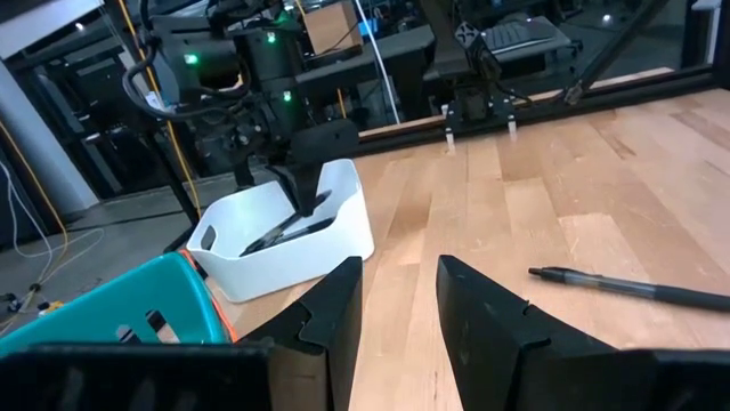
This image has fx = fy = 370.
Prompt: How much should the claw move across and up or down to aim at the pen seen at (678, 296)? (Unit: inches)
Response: right by 8.2, down by 3.5

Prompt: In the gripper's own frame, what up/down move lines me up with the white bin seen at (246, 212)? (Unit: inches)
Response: down by 4.7

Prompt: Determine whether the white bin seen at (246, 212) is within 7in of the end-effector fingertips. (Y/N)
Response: N.

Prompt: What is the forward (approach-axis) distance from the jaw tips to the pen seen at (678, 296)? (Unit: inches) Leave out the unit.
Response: 4.9

